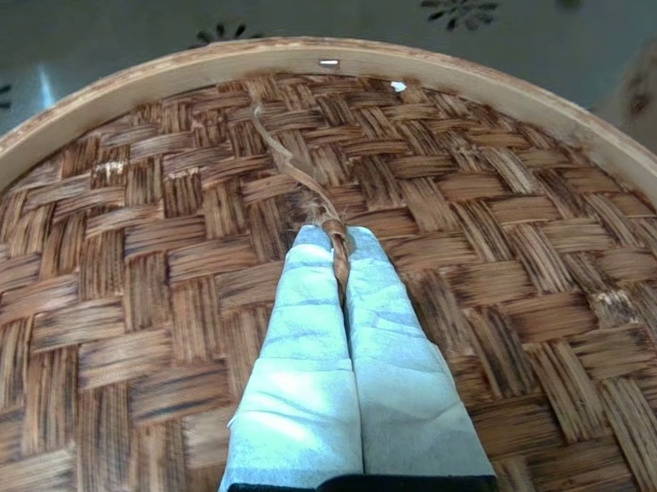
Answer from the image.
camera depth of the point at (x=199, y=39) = 522 mm
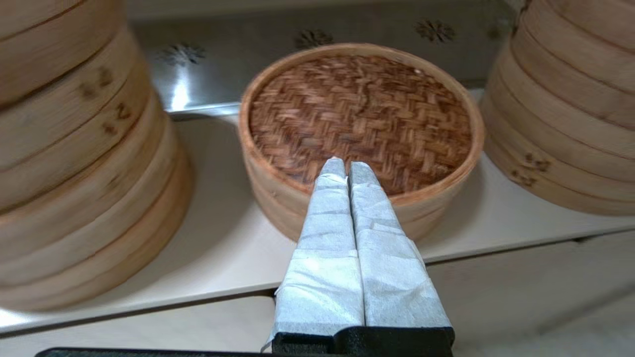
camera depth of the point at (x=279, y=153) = 329 mm
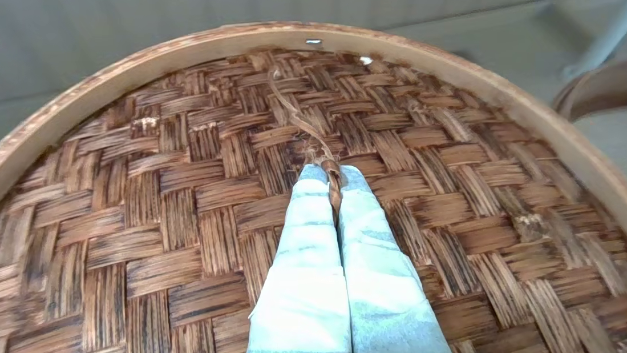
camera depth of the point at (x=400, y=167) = 168 mm
